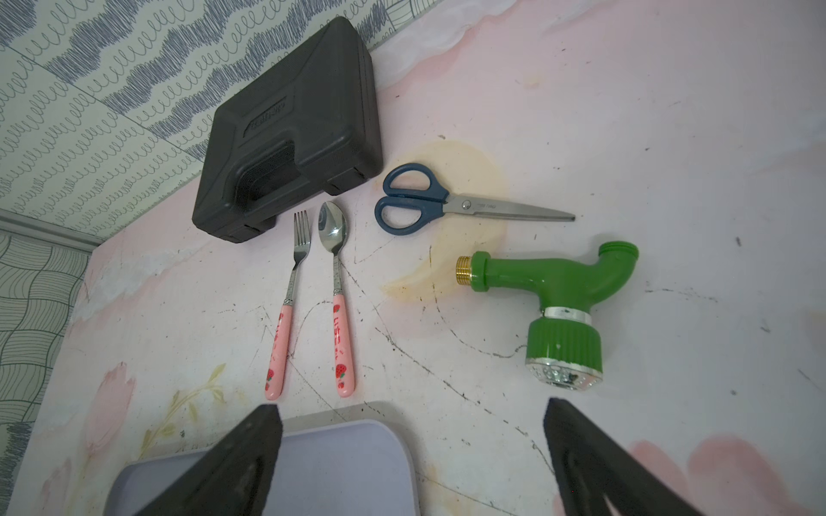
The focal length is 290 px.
Would the gripper still be short of the pink-handled fork near x=286, y=313 after advancing 14 centimetres in the direction it points? Yes or no? -> Yes.
fingertips to the green hose nozzle near x=558, y=303, forward component along the gripper's pointing direction only, in centimetres? -> 7.7 centimetres along the approach axis.
does the gripper need to shift left to line up with the green hose nozzle near x=558, y=303
Yes or no? -> No.
In which lateral direction, left or right, does the pink-handled fork near x=286, y=313 sit relative to the gripper? -> Left.
